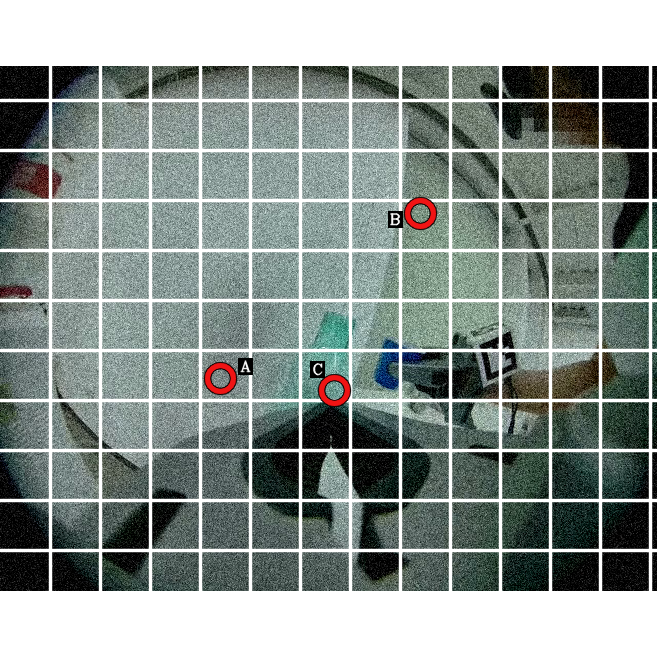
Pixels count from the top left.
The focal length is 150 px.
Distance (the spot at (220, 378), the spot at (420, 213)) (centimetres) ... 105
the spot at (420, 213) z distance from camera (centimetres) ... 60
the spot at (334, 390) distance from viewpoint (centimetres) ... 26
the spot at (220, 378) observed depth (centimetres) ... 36
